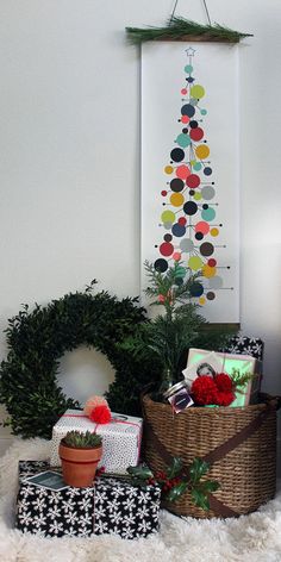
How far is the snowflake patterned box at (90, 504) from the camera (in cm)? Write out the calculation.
Edge pixels: (17, 496), (159, 507)
Real size: about 38.6 cm
Size in pixels = sqrt((159 - 17)^2 + (507 - 496)^2) = 142 px
Focal length: about 670 px
Distance = focal length * real size / size in pixels = 670 * 38.6 / 142 = 182.1 cm
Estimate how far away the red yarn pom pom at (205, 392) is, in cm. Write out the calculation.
Edge pixels: (203, 375), (203, 406)
Real size: about 9.1 cm
Size in pixels = 406 - 375 = 31 px
Distance = focal length * real size / size in pixels = 670 * 9.1 / 31 = 196.7 cm
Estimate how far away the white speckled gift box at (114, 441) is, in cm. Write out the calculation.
Edge pixels: (51, 440), (141, 440)
Real size: about 26.7 cm
Size in pixels = 141 - 51 = 90 px
Distance = focal length * real size / size in pixels = 670 * 26.7 / 90 = 198.8 cm
